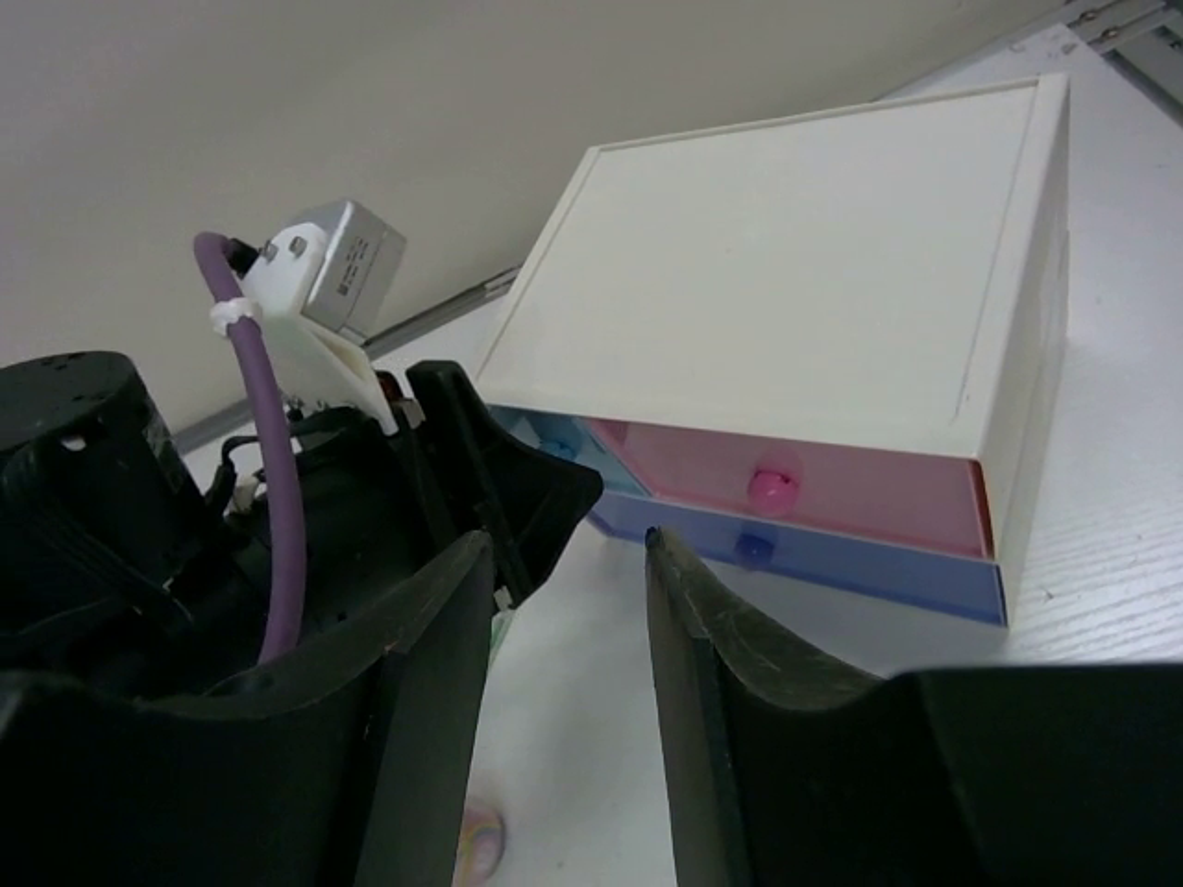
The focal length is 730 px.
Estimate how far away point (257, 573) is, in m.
0.22
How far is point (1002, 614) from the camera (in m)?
0.32
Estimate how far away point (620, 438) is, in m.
0.31
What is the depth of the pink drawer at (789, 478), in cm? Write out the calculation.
True size: about 15.0 cm
Edges: (608, 448), (986, 511)
Size in the image = sqrt((986 - 608)^2 + (511 - 448)^2) = 383 px
Distance = focal length * true size / size in the image = 730 * 15.0 / 383 = 28.6 cm
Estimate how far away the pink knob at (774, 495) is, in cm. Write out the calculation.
True size: about 1.8 cm
Edges: (750, 487), (793, 502)
Size in the image = sqrt((793 - 750)^2 + (502 - 487)^2) = 46 px
Distance = focal length * true size / size in the image = 730 * 1.8 / 46 = 28.6 cm
